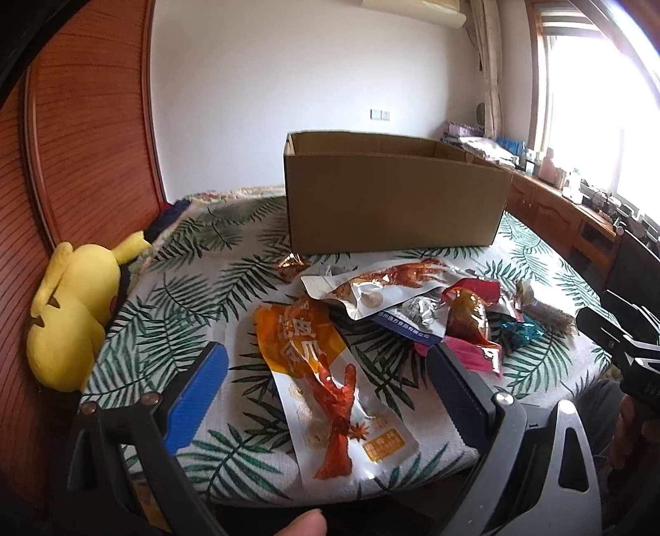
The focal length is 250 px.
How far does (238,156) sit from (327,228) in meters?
1.96

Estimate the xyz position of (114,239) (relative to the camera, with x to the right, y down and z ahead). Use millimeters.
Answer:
(-769, -124, 664)

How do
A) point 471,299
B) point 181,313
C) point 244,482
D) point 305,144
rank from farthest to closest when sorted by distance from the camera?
1. point 305,144
2. point 181,313
3. point 471,299
4. point 244,482

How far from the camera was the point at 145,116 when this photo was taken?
0.75 meters

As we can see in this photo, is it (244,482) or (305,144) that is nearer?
(244,482)

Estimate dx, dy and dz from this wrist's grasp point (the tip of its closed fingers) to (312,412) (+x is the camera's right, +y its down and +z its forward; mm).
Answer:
(-9, 51, 10)

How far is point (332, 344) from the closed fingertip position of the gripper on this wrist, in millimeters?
50

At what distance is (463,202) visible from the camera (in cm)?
28.2

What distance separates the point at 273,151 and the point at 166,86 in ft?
3.81

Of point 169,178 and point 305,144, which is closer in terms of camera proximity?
point 305,144

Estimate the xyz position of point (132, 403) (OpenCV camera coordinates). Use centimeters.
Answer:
(-15.6, 10.3, 13.6)

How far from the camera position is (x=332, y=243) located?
0.972 feet

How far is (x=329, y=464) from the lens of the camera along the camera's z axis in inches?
4.45

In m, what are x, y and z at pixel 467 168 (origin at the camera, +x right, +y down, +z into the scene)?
(0.166, -0.126, 0.250)

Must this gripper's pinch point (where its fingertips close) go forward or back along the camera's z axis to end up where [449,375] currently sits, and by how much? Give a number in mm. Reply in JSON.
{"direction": "back", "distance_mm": 47}

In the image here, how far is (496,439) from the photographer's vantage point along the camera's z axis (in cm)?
4.6

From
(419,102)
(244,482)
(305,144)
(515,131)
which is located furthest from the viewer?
(419,102)

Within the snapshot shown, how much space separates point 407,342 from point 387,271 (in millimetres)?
68

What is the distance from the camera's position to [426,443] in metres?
0.13

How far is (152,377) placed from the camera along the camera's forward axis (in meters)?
0.16

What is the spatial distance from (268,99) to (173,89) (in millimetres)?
837

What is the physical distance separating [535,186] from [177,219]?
5.964ft

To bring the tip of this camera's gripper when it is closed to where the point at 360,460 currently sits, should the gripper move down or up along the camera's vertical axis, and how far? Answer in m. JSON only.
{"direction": "down", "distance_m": 0.068}

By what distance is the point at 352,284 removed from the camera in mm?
201

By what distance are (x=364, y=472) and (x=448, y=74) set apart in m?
2.60

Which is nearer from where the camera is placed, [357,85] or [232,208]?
[232,208]

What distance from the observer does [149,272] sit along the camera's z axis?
0.27m
